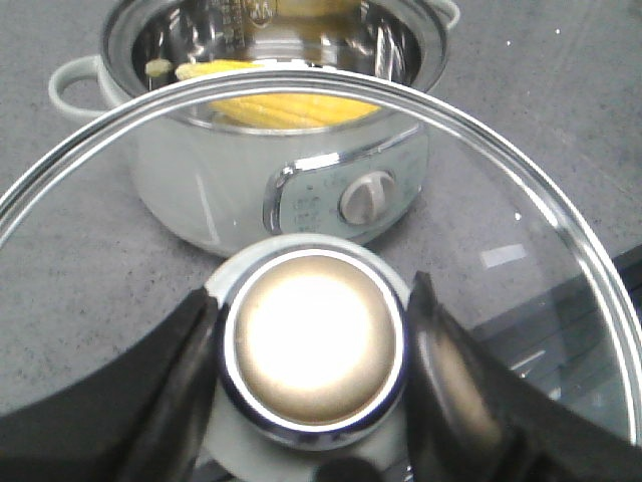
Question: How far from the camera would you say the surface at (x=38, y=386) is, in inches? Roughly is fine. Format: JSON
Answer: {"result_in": 12}

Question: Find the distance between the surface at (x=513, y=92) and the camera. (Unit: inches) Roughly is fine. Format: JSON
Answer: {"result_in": 22}

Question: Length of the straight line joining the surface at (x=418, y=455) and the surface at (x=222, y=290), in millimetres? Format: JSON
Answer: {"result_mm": 56}

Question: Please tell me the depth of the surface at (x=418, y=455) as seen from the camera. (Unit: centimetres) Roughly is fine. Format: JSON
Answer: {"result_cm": 10}

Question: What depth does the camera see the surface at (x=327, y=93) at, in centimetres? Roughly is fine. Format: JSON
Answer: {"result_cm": 22}

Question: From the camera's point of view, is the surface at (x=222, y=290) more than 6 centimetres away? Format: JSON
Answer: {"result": true}

